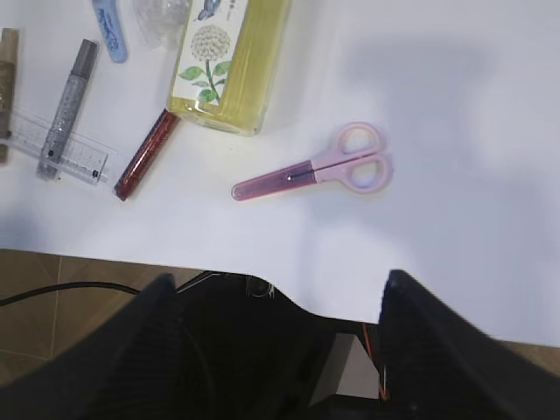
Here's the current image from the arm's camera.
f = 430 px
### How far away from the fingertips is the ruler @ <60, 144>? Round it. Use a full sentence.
Measured from the fingertips, the ruler @ <60, 144> is 0.34 m away.

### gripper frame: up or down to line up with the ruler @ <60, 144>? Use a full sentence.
To aim directly at the ruler @ <60, 144>, the end effector must shift, in its own frame, down.

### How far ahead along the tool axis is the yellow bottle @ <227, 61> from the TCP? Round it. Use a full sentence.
In the gripper's forward direction, the gap from the tips to the yellow bottle @ <227, 61> measures 0.20 m.

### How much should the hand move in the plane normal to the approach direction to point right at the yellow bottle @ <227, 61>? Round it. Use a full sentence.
To line the gripper up with the yellow bottle @ <227, 61> in its own frame, it should move 0.03 m to the left and 0.03 m up.

